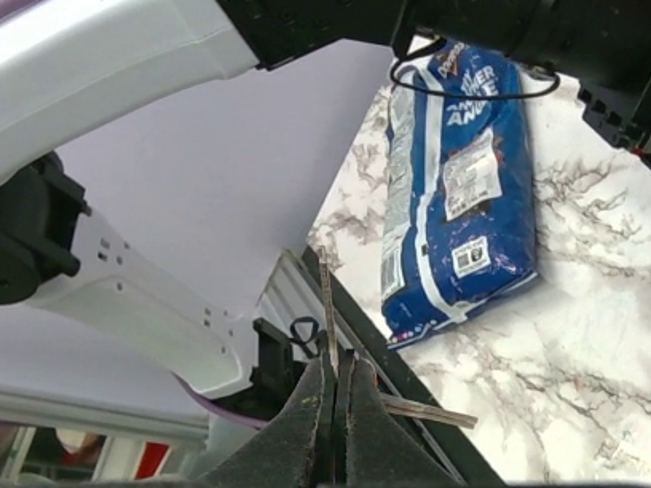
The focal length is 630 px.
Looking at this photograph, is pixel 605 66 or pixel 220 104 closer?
pixel 605 66

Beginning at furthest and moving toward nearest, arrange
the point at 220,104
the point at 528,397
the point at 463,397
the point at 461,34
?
the point at 220,104 → the point at 463,397 → the point at 528,397 → the point at 461,34

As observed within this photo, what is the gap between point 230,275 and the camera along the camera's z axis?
2.816ft

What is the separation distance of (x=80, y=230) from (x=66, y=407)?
502 mm

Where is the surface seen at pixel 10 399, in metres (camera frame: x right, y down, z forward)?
(-0.391, 0.194, 0.787)

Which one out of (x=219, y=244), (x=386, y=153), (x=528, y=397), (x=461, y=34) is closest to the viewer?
(x=461, y=34)

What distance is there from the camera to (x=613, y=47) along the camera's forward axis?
0.26m

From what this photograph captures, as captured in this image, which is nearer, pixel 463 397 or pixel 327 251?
pixel 463 397

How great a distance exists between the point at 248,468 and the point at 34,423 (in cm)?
83.5

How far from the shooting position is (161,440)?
87.8 centimetres

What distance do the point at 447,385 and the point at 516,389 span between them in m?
0.08

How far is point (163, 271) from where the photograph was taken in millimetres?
462

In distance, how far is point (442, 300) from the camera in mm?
492

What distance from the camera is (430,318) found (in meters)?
0.51

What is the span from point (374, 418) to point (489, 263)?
1.206 feet

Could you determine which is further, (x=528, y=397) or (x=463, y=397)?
(x=463, y=397)

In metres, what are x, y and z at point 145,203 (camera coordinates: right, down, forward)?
(-0.217, -0.048, 0.783)

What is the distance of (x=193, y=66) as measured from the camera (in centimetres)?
27.7

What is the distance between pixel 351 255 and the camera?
71.5 cm

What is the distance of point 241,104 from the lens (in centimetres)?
77.1

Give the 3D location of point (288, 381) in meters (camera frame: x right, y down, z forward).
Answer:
(-0.033, 0.123, 0.556)

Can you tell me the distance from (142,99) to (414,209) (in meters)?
0.31

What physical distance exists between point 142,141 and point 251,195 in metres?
0.15
